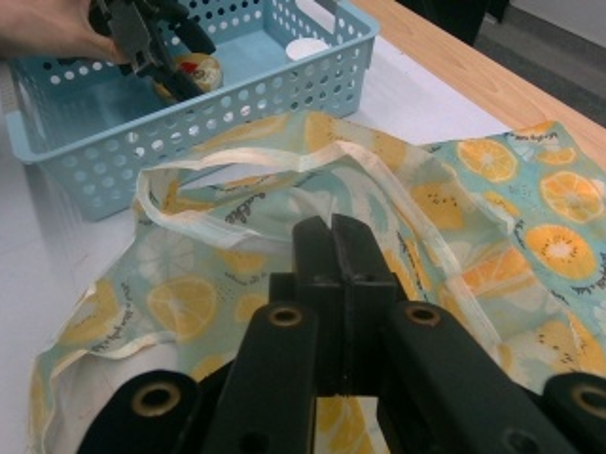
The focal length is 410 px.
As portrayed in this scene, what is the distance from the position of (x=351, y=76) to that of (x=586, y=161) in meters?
0.21

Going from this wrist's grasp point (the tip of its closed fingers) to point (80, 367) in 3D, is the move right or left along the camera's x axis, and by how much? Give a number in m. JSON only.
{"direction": "left", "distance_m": 0.148}

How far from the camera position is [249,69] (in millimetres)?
453

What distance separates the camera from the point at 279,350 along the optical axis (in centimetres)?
6.3

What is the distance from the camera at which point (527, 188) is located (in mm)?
329

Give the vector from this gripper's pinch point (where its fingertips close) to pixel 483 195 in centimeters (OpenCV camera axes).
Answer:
(13.7, -3.1, 21.5)

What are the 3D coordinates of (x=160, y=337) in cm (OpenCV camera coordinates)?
(-9.3, 7.2, 26.4)

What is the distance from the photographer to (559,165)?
0.34m

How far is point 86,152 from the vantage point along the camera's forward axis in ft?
0.91

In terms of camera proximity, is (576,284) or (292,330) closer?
(292,330)

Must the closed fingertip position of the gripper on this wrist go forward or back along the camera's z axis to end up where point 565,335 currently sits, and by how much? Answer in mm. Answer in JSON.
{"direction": "forward", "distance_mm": 142}

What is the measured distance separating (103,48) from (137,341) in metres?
0.25

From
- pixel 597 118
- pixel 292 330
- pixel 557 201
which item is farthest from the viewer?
pixel 597 118

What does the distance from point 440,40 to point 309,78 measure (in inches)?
10.36

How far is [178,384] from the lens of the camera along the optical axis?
60mm

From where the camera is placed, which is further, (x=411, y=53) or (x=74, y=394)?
(x=411, y=53)

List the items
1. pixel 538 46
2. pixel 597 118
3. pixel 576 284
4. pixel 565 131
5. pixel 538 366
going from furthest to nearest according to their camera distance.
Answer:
pixel 538 46 → pixel 597 118 → pixel 565 131 → pixel 576 284 → pixel 538 366

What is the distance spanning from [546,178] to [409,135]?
119 millimetres

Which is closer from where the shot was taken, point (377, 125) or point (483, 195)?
point (483, 195)

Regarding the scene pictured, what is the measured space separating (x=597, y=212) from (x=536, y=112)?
159 millimetres

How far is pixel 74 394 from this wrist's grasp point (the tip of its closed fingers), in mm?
224

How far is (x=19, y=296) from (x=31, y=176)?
4.99 inches

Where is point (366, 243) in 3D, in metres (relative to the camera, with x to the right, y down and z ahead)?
(0.015, 0.004, 0.101)

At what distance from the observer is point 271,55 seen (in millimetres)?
468

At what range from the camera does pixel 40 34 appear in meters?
0.33

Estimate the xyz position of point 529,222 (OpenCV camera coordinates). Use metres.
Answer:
(0.169, -0.004, 0.311)

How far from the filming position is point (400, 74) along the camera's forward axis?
1.449 feet
